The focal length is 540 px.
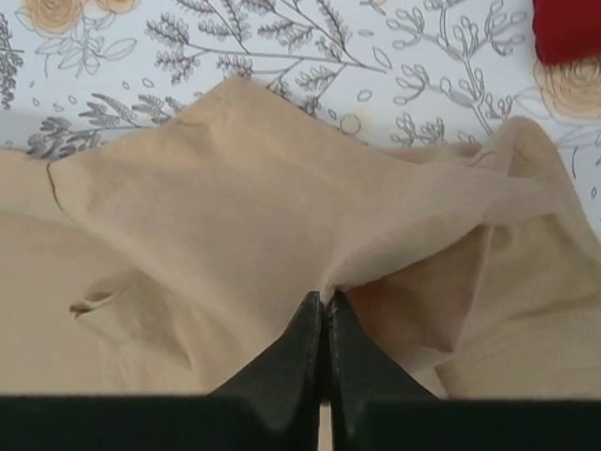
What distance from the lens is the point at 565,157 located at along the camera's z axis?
20.7cm

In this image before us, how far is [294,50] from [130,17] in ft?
0.296

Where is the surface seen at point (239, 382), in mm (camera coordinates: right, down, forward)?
(-10, 25, 86)

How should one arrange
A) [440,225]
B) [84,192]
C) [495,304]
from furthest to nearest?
[84,192], [495,304], [440,225]

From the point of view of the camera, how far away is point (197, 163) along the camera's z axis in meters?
0.243

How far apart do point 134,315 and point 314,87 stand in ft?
0.453

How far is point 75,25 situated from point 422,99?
18.5 cm

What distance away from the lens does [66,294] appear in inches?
11.64

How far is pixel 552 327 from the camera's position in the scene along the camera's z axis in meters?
0.211

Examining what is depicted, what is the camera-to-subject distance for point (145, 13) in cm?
27.0

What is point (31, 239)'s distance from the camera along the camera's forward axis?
0.994 feet

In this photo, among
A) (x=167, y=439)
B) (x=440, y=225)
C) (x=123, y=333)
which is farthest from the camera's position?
(x=123, y=333)

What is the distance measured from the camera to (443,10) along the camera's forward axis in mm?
219

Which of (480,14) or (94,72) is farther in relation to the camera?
(94,72)

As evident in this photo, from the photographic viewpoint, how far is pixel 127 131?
28.0 cm

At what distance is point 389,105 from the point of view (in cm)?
23.0

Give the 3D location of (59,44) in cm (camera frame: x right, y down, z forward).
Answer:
(-12.5, -9.4, 29.1)

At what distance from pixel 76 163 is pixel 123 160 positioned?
2.3 centimetres

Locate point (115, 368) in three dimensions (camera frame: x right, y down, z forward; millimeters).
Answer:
(-97, 76, 289)

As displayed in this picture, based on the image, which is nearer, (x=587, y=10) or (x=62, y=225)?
(x=587, y=10)

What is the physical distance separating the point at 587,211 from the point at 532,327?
51mm

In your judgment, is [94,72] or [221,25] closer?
[221,25]

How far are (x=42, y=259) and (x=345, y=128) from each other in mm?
183
